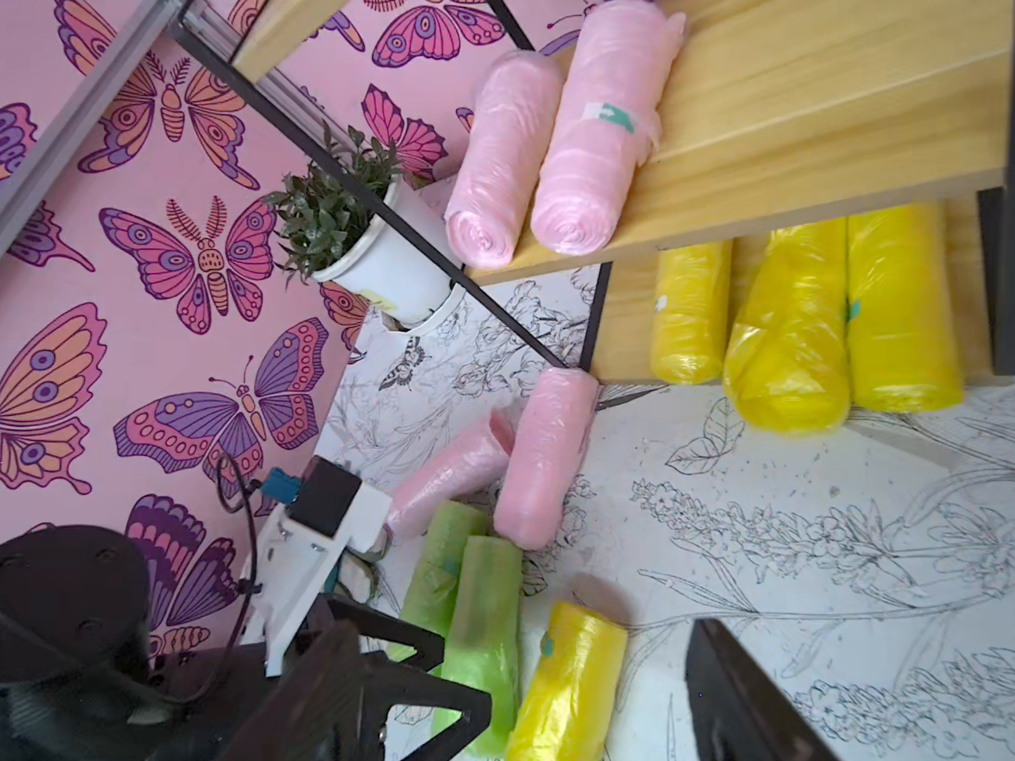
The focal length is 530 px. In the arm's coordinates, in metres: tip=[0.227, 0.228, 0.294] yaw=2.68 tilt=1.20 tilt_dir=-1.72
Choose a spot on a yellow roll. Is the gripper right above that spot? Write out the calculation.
Yellow roll: pixel (558, 738)
Where the gripper would land: (860, 728)
Offset right in the picture ≈ -0.158 m
Offset up in the picture ≈ -0.004 m
Picture right, in the arm's axes = (cos(yaw), sin(yaw)) = (cos(2.68), sin(2.68)) = (-0.895, 0.445)
Picture up, in the arm's axes = (-sin(yaw), cos(yaw)) = (-0.445, -0.895)
Move = offset right × picture right + offset up × picture up = -0.158 × (-0.895, 0.445) + (-0.004) × (-0.445, -0.895) = (0.143, -0.067) m
New position = tip + move = (0.227, 0.228) + (0.143, -0.067) = (0.370, 0.161) m
Distance to move = √(0.143² + (-0.067)²) = 0.158 m
Lined up (within 0.02 m)? 0.158 ≥ 0.02, so no
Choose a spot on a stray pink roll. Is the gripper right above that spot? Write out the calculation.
Stray pink roll: pixel (521, 86)
Where the gripper would land: (860, 728)
Offset right in the picture ≈ -0.051 m
Offset up in the picture ≈ 0.319 m
Picture right, in the arm's axes = (cos(yaw), sin(yaw)) = (cos(2.68), sin(2.68)) = (-0.895, 0.445)
Picture up, in the arm's axes = (-sin(yaw), cos(yaw)) = (-0.445, -0.895)
Move = offset right × picture right + offset up × picture up = -0.051 × (-0.895, 0.445) + 0.319 × (-0.445, -0.895) = (-0.096, -0.308) m
New position = tip + move = (0.227, 0.228) + (-0.096, -0.308) = (0.131, -0.080) m
Distance to move = √((-0.096)² + (-0.308)²) = 0.323 m
Lined up (within 0.02 m)? 0.323 ≥ 0.02, so no
